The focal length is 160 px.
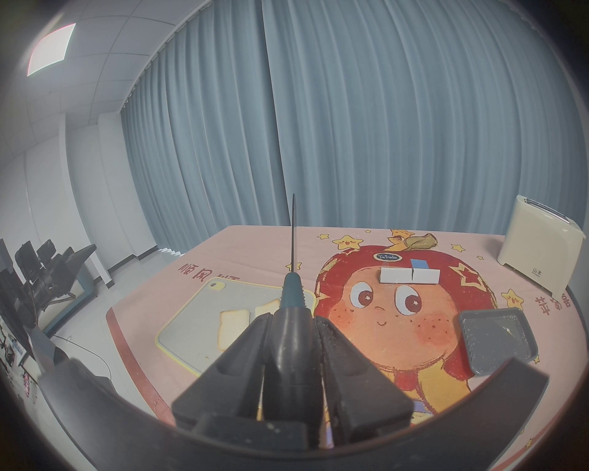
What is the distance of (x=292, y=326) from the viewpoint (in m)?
0.065

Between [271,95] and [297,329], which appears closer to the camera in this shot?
[297,329]

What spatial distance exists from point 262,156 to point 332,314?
3.391ft

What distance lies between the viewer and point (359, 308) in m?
0.236

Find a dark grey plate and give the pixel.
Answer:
(497, 331)

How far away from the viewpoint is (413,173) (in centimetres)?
70.2

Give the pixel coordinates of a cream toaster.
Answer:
(540,242)

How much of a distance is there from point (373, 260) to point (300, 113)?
0.914 metres

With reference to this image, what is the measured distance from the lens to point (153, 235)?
92.17 inches

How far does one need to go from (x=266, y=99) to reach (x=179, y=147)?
1048mm

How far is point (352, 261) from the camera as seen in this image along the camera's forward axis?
351 millimetres

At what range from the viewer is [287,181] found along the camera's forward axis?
0.971 m

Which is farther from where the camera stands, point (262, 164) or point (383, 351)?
point (262, 164)

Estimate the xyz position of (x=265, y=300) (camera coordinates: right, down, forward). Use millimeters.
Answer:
(-54, 117, 276)

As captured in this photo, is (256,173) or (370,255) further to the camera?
(256,173)

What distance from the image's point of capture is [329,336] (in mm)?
66

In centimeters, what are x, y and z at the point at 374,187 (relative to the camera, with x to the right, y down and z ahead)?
(45.3, -28.0, 83.2)

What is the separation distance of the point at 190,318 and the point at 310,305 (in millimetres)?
225

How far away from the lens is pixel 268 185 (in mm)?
1072
